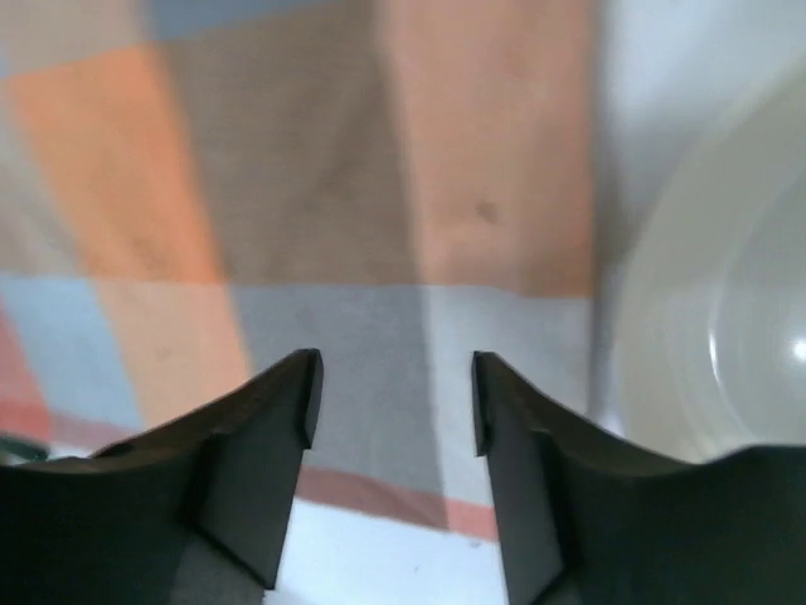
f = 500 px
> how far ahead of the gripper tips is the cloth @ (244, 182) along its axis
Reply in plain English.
0.080 metres forward.
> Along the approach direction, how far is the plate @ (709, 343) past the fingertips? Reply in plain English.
That'd be 0.008 metres.
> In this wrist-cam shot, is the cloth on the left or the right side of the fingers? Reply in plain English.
Left for the cloth.
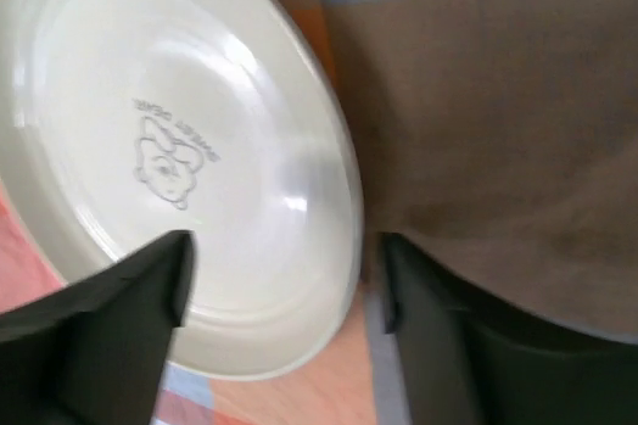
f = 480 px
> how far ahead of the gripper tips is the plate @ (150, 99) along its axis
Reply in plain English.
0.070 metres forward.
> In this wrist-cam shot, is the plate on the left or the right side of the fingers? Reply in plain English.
Left for the plate.
